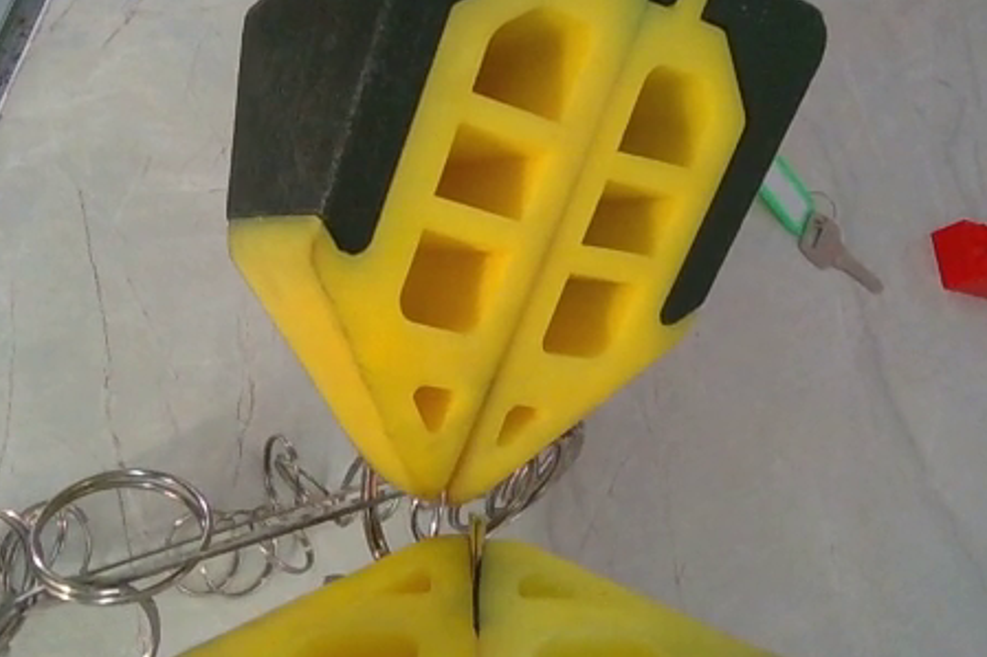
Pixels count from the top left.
Q: If the gripper moves 20 cm in the direction it points, is it still short of the key, or not?
A: Yes.
Q: Where does the key sit laterally compared with the fingertips (centimetres)? Reply in plain English.
A: The lateral shift required before the jaws line up with the key is 16.3 cm to the right.
